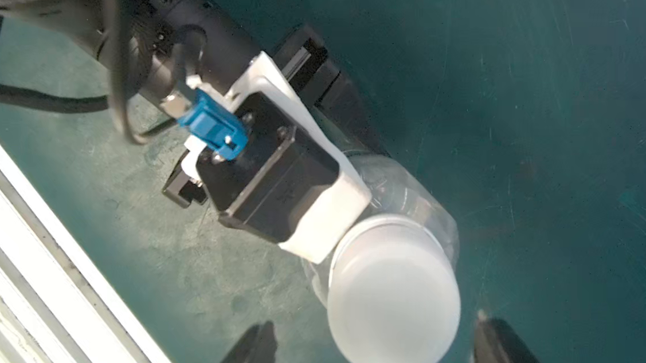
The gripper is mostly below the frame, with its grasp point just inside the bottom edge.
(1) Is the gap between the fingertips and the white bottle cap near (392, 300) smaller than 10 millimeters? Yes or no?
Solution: no
